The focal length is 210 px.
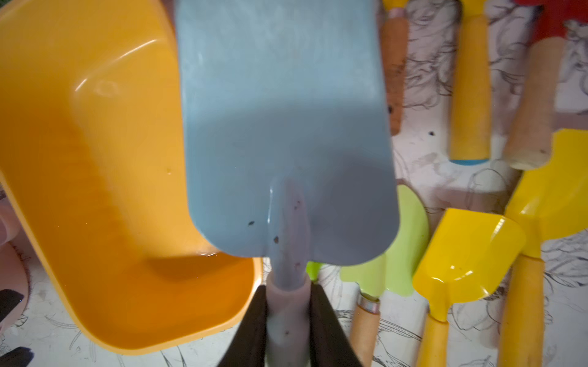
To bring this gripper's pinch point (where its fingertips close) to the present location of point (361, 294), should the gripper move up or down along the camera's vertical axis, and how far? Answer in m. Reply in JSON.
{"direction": "down", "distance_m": 0.053}

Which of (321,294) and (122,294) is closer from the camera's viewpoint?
(321,294)

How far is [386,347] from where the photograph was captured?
0.21m

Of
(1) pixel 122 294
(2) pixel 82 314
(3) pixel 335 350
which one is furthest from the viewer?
(1) pixel 122 294

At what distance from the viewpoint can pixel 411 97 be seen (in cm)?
17.8

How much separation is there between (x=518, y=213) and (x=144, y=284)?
343 millimetres

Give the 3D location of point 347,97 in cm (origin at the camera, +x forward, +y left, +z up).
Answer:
(7.7, -2.2, 2.9)

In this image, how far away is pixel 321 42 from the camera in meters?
0.07

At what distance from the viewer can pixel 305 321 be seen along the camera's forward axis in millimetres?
75

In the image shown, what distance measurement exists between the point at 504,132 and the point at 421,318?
0.18 metres

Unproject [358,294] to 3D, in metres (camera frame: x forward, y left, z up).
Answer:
(0.208, -0.070, -0.108)

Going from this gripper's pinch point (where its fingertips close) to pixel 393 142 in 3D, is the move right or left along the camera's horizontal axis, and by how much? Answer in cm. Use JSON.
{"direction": "right", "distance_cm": 9.3}

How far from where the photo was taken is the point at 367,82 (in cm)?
7.7

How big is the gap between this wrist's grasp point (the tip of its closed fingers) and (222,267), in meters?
0.14

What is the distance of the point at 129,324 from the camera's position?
17.5cm

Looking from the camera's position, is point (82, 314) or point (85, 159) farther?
point (85, 159)

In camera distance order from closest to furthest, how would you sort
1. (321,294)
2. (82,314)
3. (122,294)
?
(321,294) < (82,314) < (122,294)

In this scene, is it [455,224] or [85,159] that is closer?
[455,224]

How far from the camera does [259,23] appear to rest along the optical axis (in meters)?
0.07

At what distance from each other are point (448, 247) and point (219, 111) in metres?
0.21

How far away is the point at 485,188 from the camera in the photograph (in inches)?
7.23

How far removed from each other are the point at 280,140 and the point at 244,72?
0.03m

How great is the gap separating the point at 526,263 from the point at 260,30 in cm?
26.5

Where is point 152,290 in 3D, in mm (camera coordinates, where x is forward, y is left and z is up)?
(205, 136, -102)

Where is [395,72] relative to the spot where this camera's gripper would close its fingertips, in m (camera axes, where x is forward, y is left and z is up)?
(0.057, -0.078, 0.125)

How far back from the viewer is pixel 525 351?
0.17 meters

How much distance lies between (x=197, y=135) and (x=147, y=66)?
170 millimetres
